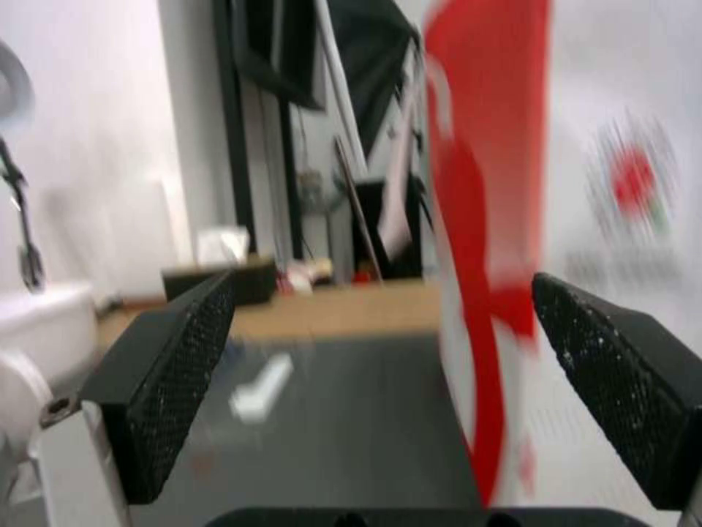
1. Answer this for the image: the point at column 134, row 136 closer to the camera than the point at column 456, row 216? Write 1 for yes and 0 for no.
0
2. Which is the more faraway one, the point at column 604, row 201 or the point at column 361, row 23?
The point at column 361, row 23, it's more distant.
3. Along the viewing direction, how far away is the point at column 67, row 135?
It's roughly 88 cm from the lens.
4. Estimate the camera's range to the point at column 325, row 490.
I'd say 33 cm.
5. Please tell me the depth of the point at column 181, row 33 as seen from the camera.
That's 88 cm.
